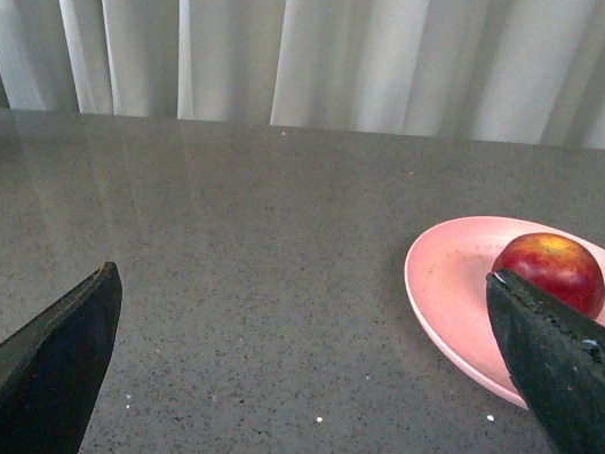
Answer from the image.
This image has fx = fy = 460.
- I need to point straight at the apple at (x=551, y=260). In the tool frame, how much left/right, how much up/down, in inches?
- Right by 9.0 inches, down by 6.5 inches
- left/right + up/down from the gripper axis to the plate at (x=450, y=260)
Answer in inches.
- Right by 7.4 inches, down by 9.0 inches
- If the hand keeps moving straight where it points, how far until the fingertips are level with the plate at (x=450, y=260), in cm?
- 28.6 centimetres
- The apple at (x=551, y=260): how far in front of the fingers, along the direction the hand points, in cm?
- 20.8 centimetres
